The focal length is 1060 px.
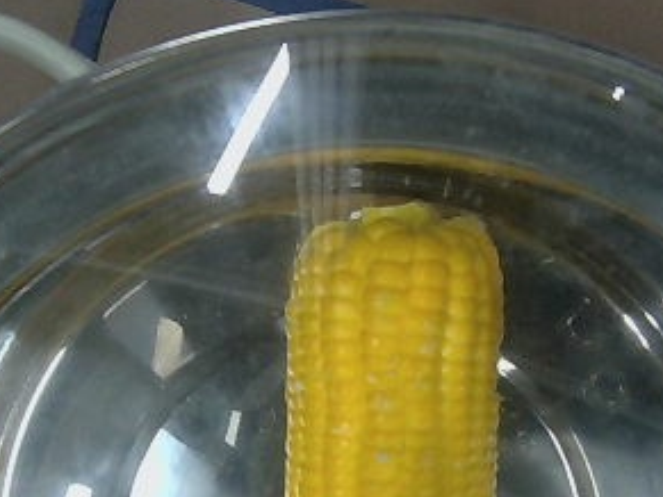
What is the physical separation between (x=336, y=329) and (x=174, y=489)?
0.257ft

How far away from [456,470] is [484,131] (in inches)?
3.02

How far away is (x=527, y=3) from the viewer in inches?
12.54

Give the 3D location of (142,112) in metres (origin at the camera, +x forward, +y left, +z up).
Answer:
(0.190, 0.033, 0.024)

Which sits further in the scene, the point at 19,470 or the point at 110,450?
the point at 110,450

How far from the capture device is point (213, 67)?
0.19 meters

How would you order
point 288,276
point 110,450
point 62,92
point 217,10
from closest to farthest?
point 62,92 → point 288,276 → point 110,450 → point 217,10

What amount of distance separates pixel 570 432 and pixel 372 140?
116mm

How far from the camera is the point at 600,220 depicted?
0.21m

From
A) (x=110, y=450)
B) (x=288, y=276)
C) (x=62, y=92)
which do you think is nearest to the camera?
(x=62, y=92)

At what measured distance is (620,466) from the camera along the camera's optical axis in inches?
10.67

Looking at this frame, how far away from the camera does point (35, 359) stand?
239mm

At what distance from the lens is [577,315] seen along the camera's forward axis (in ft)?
0.84

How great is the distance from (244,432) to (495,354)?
0.246 feet

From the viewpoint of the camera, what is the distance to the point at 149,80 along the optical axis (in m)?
0.19

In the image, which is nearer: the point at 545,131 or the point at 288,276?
the point at 545,131

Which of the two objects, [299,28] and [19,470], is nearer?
[299,28]

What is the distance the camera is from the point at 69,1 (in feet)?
1.04

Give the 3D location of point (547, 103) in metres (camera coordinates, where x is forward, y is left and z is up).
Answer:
(0.194, -0.038, 0.026)

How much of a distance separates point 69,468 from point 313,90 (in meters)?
0.13

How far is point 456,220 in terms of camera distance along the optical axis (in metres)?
0.23

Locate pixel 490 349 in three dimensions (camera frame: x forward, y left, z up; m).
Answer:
(0.234, -0.035, -0.022)

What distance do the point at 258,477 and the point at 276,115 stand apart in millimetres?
118
